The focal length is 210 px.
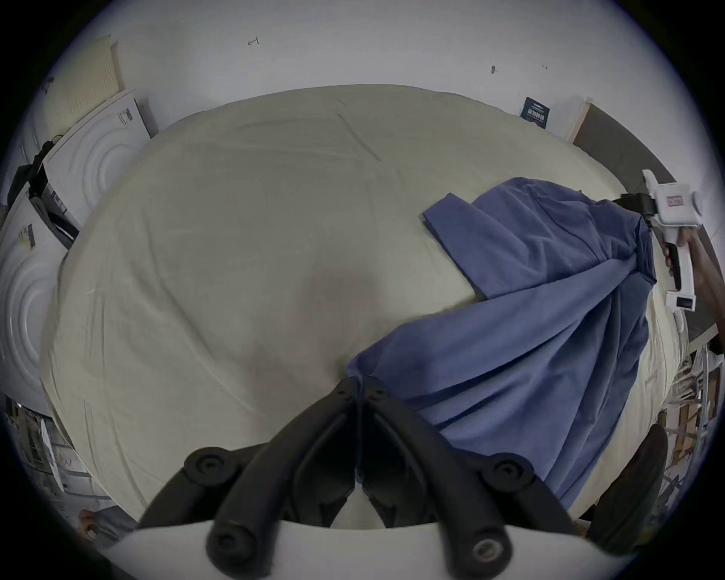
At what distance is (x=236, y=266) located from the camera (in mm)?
142

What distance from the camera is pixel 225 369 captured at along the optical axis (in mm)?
114

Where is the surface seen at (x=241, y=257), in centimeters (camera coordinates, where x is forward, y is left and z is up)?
(14.5, 9.2, 2.5)

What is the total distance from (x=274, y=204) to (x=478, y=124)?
1.576 ft

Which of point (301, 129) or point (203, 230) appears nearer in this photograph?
point (203, 230)

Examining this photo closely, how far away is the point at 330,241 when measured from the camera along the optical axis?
0.501ft

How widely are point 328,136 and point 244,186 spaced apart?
0.137 meters

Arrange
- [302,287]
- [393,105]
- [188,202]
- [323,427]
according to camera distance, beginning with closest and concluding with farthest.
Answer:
[323,427], [302,287], [188,202], [393,105]

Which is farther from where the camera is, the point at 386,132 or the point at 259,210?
the point at 386,132

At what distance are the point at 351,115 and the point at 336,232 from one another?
0.301 m

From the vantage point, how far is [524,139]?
0.344 meters

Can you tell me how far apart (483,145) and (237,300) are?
40.0cm

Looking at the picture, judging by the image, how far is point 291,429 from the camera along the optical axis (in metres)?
0.064

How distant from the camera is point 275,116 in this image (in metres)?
0.317

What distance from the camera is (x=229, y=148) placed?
9.57 inches

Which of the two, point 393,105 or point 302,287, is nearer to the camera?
point 302,287

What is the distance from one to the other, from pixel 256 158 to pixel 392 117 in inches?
9.82

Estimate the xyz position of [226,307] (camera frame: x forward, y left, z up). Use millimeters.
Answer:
(128, 93, -11)

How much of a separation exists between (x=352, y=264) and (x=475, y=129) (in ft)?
1.381

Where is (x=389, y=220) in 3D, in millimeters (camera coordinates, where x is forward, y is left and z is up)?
(164, -22, 56)

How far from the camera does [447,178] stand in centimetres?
19.8

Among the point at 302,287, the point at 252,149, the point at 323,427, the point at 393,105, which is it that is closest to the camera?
the point at 323,427

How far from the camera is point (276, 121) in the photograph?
0.971 feet
